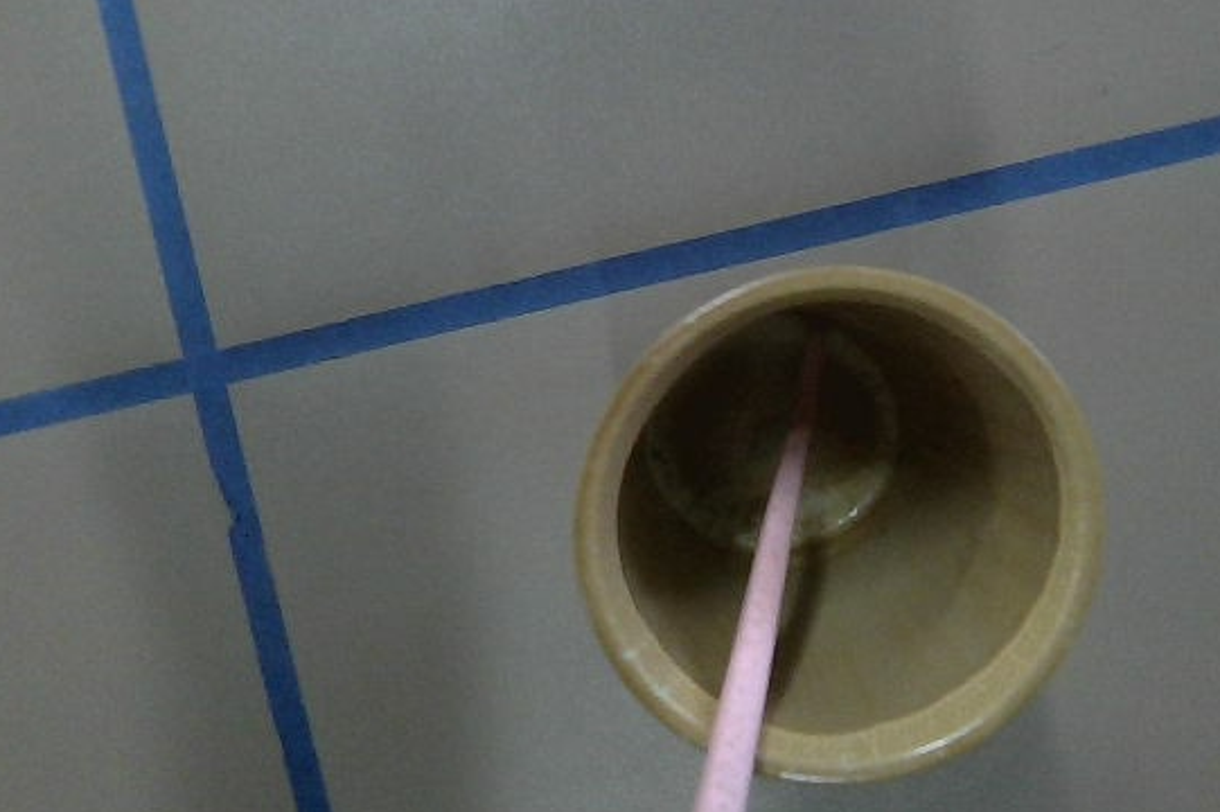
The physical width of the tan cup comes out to 8.5cm.
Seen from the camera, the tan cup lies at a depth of 17.7cm.
